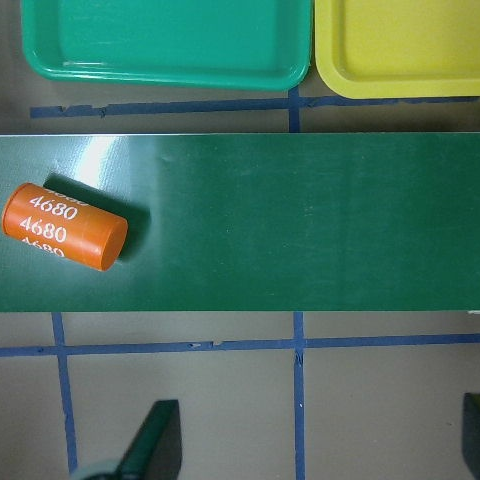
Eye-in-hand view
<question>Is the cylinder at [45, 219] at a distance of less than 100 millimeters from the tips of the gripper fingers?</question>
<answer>Nope</answer>
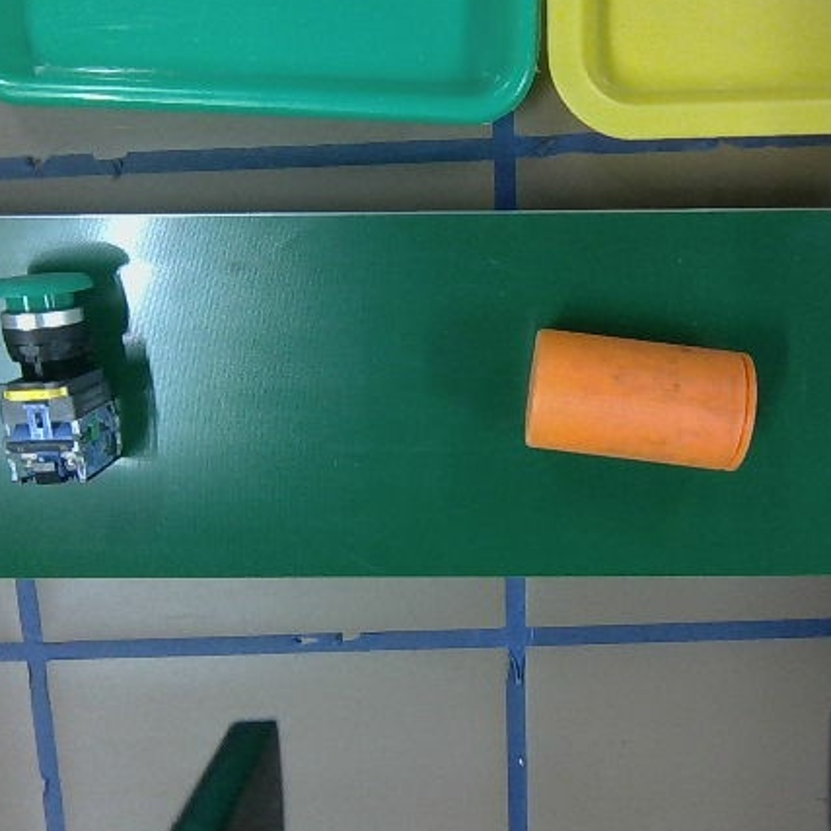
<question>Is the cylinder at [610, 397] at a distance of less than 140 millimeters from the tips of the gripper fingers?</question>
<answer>Nope</answer>
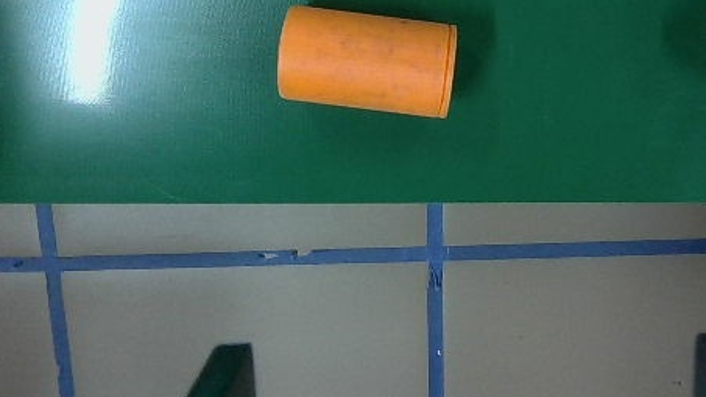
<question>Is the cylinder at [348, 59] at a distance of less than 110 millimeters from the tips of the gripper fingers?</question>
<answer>Nope</answer>
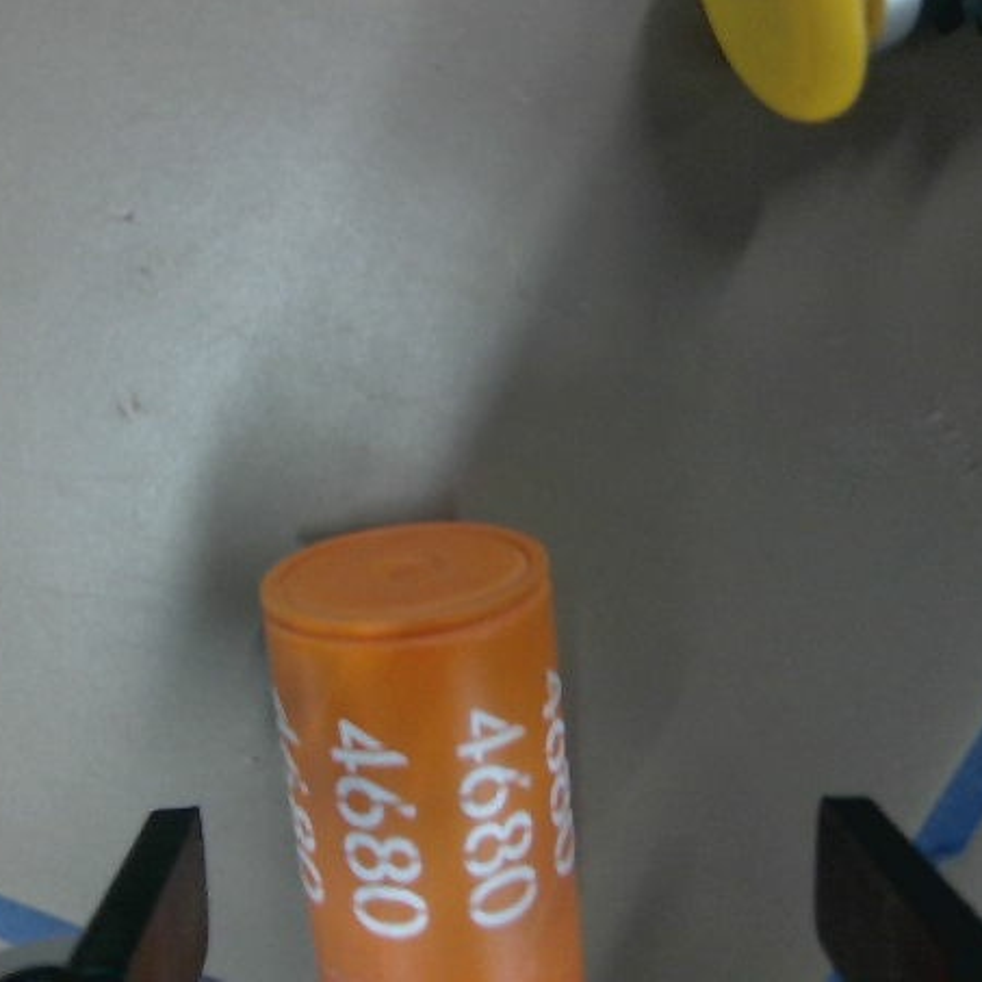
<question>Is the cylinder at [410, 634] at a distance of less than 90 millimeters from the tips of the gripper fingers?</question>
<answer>Yep</answer>
